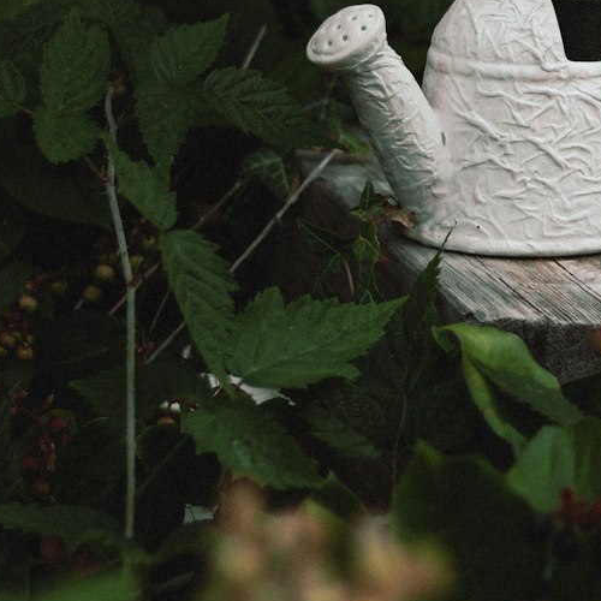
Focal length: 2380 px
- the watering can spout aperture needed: 3.4 cm.
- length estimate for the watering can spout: 10.7 cm.
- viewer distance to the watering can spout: 118.8 cm.
